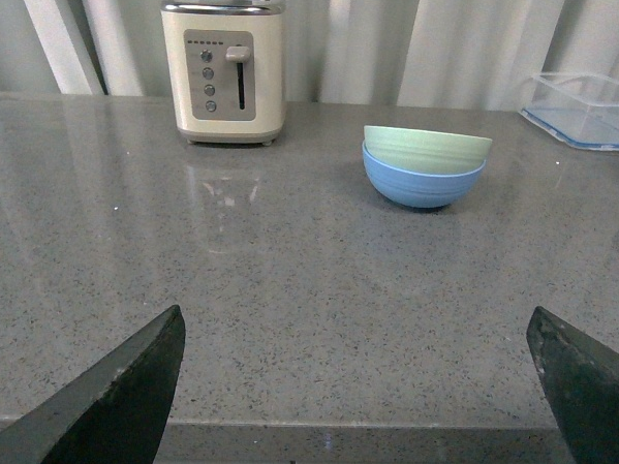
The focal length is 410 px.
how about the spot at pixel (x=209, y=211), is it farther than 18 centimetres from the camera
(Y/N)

Y

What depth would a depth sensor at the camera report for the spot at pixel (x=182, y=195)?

46.5 centimetres

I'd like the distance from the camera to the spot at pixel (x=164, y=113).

72.2 centimetres

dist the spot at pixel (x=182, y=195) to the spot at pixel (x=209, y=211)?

5.0 centimetres

